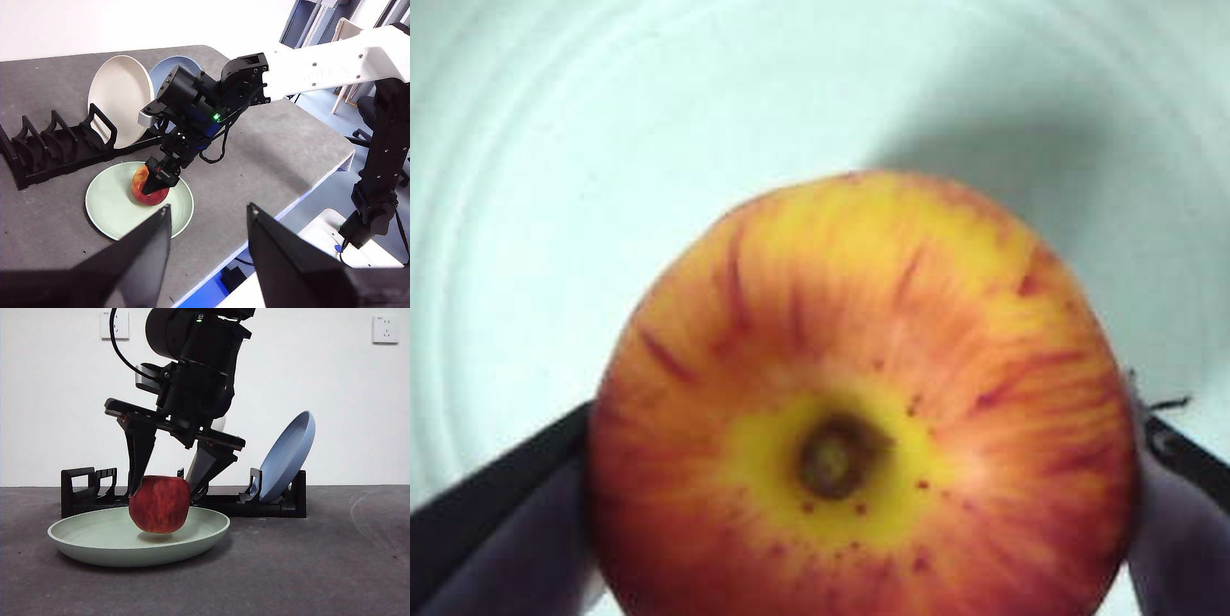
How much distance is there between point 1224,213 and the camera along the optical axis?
16.8cm

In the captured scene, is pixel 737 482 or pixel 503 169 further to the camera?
pixel 503 169

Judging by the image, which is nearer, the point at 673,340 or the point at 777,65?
the point at 673,340

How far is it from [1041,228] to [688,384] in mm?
88

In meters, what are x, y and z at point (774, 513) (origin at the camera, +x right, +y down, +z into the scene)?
(-0.005, 0.022, 0.108)

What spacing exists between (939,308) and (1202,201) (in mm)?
83

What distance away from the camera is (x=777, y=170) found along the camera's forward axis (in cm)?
18.5

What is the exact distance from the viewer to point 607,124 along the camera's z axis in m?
0.190

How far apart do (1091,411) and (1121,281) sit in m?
0.070

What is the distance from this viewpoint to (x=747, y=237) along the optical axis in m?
0.114

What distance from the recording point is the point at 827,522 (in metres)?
0.108

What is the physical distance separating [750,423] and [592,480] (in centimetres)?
2.1

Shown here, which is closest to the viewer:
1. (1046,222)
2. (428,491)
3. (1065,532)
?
(1065,532)

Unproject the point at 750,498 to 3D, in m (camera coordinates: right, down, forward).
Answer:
(-0.007, 0.020, 0.108)

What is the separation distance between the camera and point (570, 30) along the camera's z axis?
18.4cm

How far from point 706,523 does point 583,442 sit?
0.022m

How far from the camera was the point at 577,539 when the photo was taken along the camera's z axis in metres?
0.122

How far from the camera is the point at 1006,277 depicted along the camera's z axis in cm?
10.9

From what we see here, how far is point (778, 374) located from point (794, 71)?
9.0 centimetres

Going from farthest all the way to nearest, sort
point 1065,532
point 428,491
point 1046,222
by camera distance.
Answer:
point 428,491, point 1046,222, point 1065,532

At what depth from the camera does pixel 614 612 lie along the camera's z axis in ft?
0.642

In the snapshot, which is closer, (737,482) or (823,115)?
(737,482)

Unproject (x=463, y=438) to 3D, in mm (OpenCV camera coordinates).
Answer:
(-68, 25, 196)
